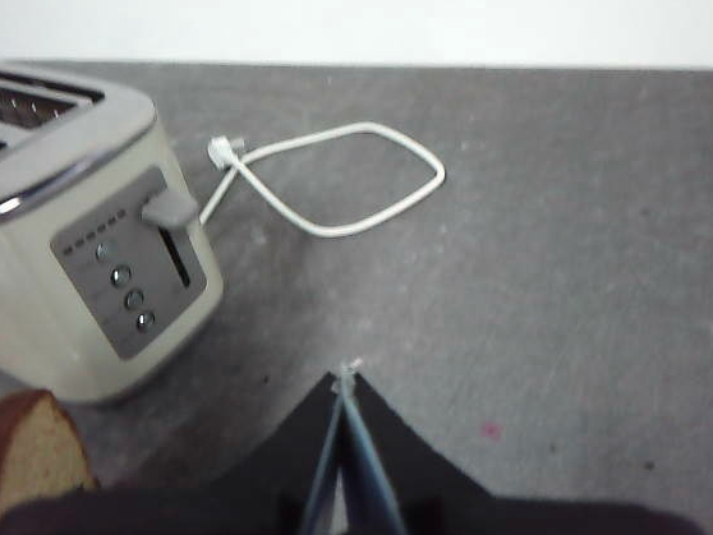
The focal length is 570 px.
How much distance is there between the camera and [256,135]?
0.67 meters

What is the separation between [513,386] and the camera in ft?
1.26

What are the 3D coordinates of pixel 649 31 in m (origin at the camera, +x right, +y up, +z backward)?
(0.327, 0.264, -0.649)

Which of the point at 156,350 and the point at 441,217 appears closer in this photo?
the point at 156,350

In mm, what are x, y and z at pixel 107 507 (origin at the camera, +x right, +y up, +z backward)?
(-24, -23, -55)

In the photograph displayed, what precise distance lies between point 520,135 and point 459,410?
34.0 cm

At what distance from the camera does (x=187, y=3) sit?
2.627 ft

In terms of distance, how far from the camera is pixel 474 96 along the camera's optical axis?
67.9 cm

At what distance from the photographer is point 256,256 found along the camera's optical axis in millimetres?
513

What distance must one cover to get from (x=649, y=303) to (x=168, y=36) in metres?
0.74

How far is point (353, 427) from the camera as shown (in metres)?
0.11

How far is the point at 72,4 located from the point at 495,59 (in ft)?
2.05

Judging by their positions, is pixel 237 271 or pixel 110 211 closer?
pixel 110 211

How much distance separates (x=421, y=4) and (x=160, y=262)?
0.50 metres

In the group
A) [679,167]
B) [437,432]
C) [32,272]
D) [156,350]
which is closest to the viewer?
[32,272]

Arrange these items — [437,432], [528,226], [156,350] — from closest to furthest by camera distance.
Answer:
[437,432], [156,350], [528,226]

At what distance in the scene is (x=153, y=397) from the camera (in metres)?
0.41

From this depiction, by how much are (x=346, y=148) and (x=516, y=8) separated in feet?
0.87

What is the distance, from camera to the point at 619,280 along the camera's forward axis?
441 millimetres

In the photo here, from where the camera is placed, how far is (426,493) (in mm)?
80

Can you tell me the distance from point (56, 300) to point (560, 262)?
1.180 feet

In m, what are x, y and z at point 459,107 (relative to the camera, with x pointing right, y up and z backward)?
(0.118, 0.183, -0.663)

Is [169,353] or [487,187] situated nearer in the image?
[169,353]
